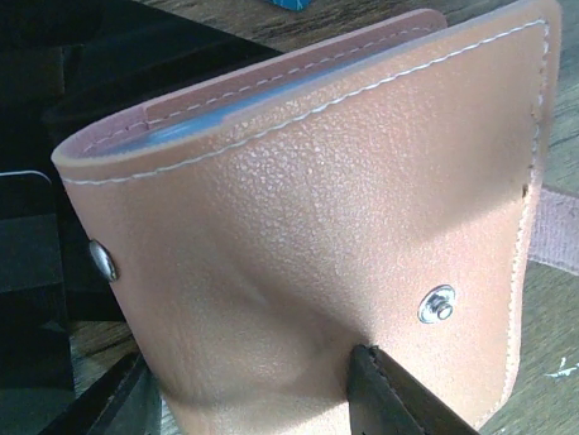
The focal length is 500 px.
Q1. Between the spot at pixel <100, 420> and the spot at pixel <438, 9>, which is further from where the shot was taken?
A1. spot at pixel <438, 9>

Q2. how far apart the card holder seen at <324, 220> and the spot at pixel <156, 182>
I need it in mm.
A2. 27

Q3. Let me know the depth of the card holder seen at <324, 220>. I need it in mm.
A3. 76

